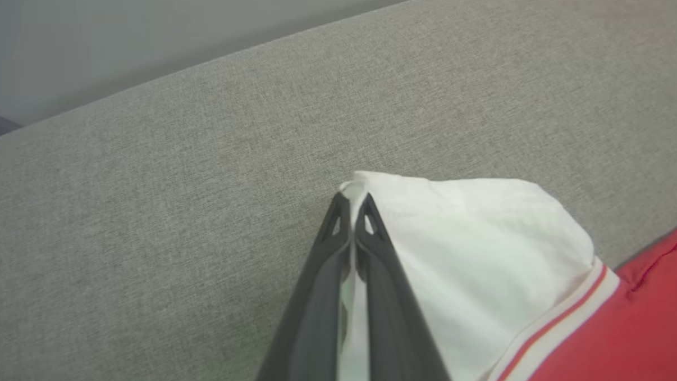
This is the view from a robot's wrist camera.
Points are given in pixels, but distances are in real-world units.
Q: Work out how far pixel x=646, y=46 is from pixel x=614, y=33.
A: 27 millimeters
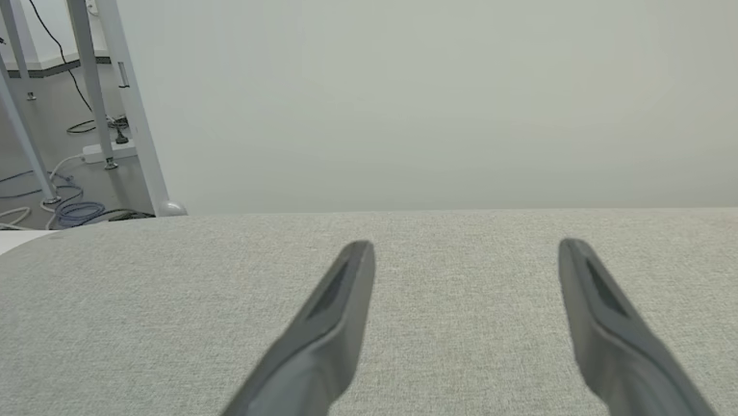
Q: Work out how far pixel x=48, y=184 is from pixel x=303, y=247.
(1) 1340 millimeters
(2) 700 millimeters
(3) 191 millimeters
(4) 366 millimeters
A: 1
